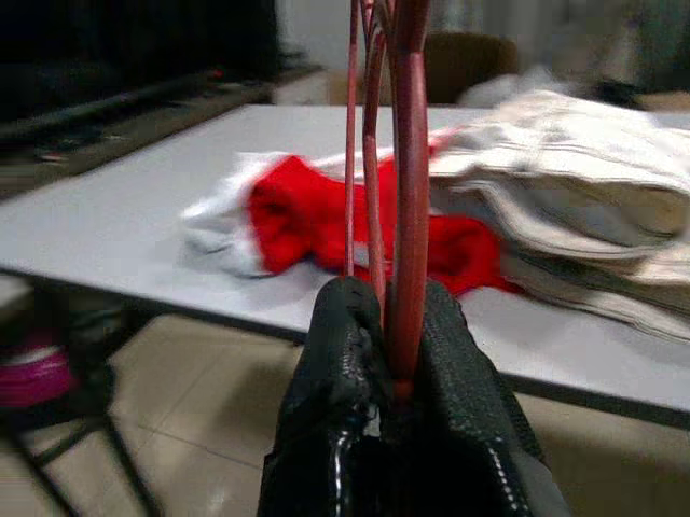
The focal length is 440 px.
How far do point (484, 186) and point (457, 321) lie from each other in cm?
23.1

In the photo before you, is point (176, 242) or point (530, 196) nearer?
point (530, 196)

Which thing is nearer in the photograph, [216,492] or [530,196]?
[530,196]

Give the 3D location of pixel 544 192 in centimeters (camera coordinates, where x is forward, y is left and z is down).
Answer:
(26.4, -12.4, -3.9)

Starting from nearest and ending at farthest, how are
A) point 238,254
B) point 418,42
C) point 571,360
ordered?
point 418,42, point 571,360, point 238,254

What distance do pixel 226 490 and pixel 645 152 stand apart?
3.231 feet

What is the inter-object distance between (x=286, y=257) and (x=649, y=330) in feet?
0.83

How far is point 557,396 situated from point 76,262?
0.41 metres

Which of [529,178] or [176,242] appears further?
[176,242]

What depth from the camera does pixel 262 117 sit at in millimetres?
877

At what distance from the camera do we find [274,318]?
312 mm

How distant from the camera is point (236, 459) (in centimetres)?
99.5

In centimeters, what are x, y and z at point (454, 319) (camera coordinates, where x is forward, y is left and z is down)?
(7.1, -1.9, 1.0)

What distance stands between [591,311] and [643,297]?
0.03 metres

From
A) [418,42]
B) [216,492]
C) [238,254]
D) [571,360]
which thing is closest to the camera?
[418,42]

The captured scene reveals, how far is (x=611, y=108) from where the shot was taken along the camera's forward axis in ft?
1.04

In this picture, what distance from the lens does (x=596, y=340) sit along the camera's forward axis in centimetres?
27.0

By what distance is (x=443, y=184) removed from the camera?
1.001ft

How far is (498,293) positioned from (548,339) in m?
0.05

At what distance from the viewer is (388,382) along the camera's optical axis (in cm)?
6.4

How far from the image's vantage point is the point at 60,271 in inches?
15.51

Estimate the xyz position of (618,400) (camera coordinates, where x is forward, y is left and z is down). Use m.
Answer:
(0.237, -0.152, 0.079)

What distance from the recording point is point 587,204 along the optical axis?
25.1 cm
